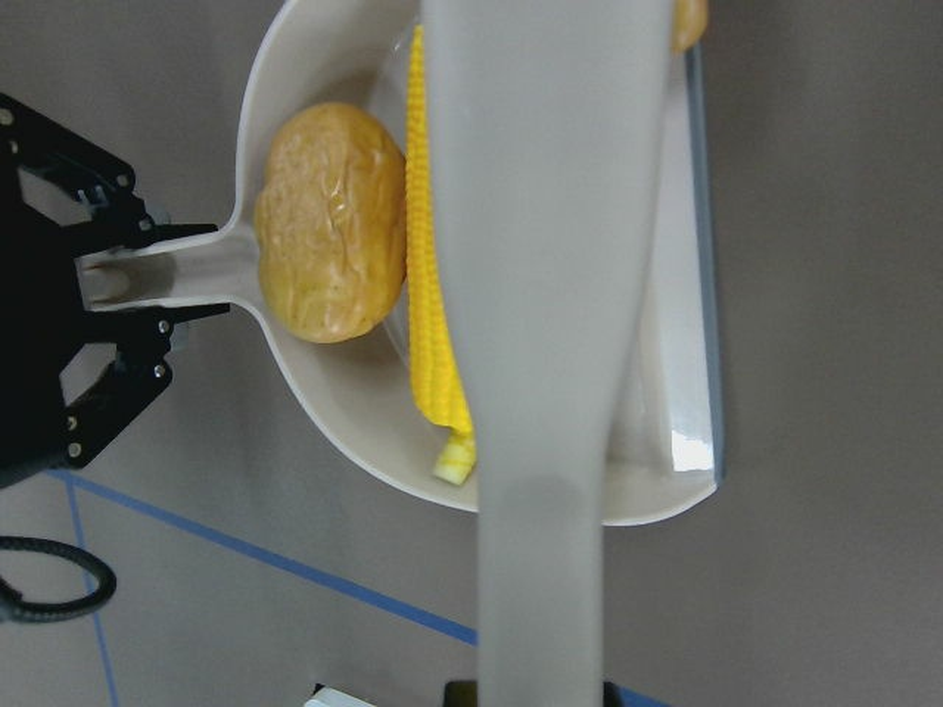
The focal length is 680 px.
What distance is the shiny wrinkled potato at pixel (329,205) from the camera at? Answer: About 253 mm from the camera.
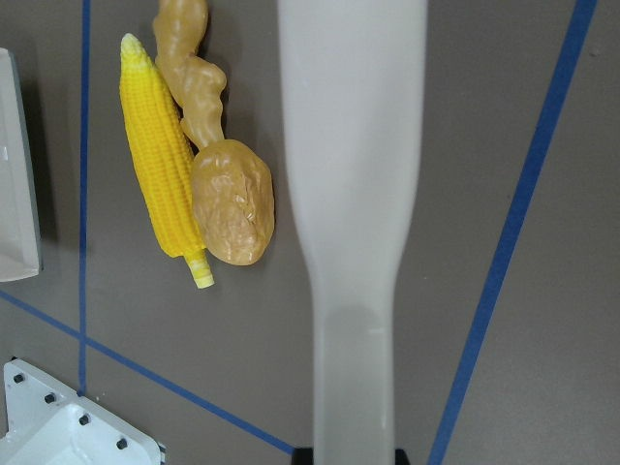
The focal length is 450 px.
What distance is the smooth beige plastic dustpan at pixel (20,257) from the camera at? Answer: About 463 mm from the camera.
